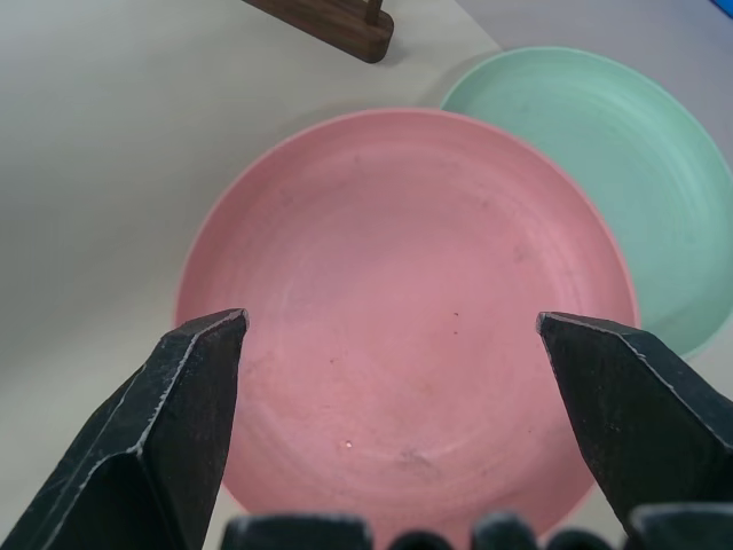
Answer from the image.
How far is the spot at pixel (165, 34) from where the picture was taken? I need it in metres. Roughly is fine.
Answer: ~0.25 metres
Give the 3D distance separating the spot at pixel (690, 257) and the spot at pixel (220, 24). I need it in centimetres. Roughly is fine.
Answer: ~30 centimetres
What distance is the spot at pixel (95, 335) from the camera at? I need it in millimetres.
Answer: ~199 millimetres
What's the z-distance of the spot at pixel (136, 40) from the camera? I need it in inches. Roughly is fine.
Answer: ~10 inches
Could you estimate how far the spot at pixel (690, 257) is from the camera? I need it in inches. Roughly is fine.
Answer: ~10 inches
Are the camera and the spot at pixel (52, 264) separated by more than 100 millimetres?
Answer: yes
